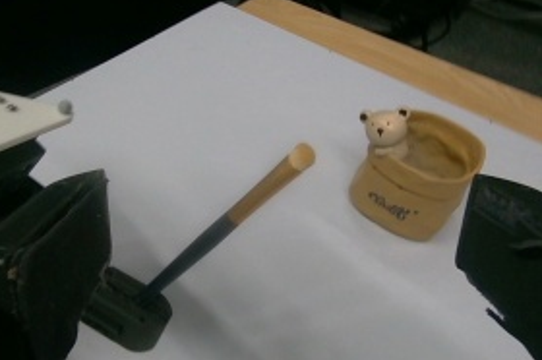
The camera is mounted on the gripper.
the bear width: 2.6 centimetres
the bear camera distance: 28.4 centimetres
